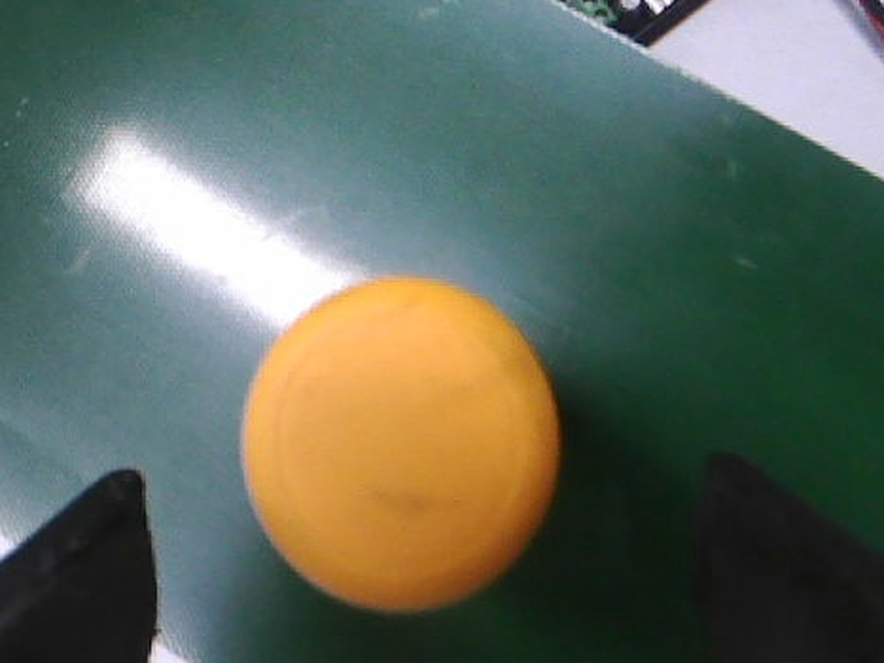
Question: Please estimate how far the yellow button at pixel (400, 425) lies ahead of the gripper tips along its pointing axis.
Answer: 0.7 centimeters

